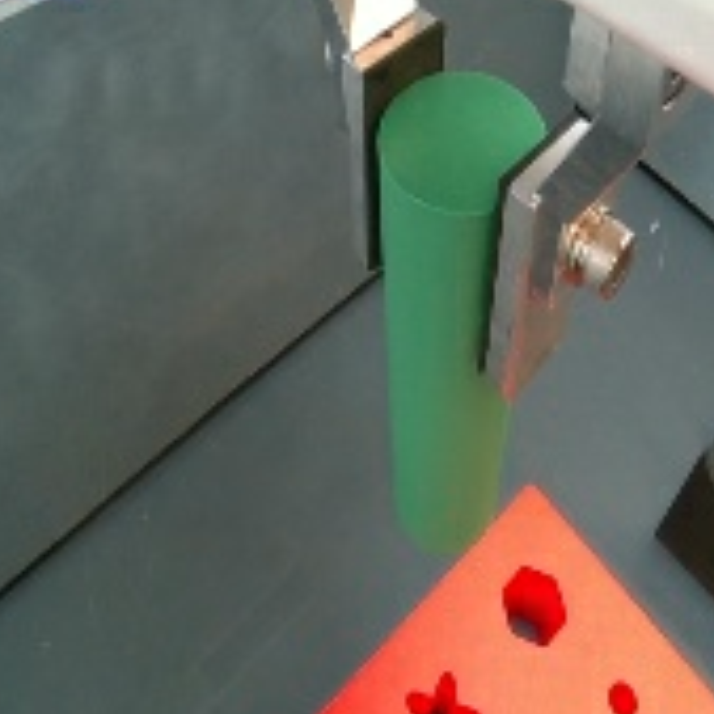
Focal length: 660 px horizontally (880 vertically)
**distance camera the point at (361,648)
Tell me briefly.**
Looks like 37.8 cm.

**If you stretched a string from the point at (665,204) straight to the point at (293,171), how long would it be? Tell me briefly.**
Just about 33.0 cm.

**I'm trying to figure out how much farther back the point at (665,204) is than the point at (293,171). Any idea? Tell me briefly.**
Something like 9.7 cm.

